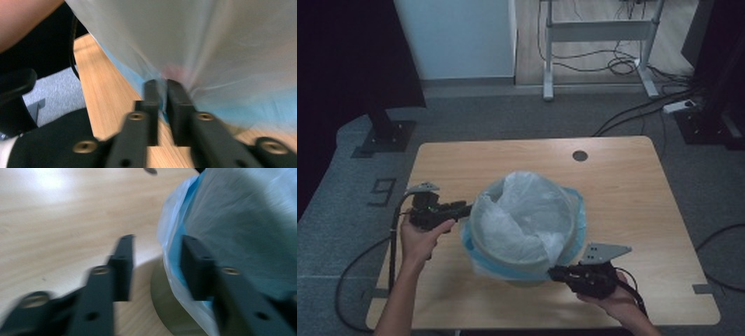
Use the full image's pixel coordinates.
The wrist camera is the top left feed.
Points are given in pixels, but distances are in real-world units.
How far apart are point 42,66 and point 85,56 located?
39.68 inches

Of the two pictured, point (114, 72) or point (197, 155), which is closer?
point (197, 155)

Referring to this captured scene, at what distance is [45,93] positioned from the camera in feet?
4.603

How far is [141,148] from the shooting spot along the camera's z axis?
0.170ft

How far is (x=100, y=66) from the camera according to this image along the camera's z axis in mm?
330

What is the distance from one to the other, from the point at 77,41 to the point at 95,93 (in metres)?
0.263

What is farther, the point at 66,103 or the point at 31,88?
the point at 66,103

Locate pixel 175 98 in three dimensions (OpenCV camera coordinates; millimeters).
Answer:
(15, 8, 83)

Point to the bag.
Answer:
(195,38)

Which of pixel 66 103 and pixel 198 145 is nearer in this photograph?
pixel 198 145

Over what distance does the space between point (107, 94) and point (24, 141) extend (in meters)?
0.180

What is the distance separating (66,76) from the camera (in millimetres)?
1517

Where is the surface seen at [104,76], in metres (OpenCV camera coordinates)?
(-0.086, -0.015, 0.301)

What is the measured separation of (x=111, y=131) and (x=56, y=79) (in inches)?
62.26

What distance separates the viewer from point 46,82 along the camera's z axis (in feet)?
5.015

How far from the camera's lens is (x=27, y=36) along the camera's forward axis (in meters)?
0.971

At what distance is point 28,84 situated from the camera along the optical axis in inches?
13.33

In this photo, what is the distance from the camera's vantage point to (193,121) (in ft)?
0.225
